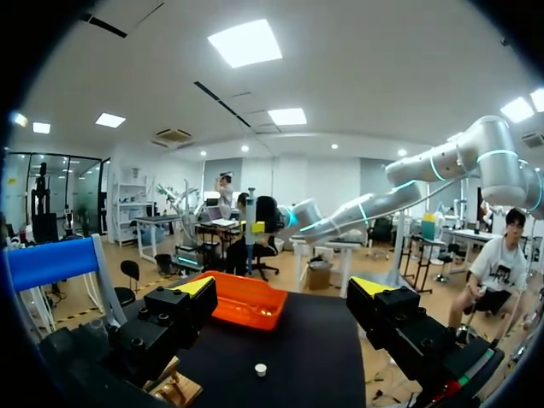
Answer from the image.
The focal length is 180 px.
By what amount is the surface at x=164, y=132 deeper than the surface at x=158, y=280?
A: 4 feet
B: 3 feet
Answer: A: 4 feet
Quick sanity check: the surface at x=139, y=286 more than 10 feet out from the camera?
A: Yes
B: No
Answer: B: No
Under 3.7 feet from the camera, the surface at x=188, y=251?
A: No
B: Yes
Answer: A: No
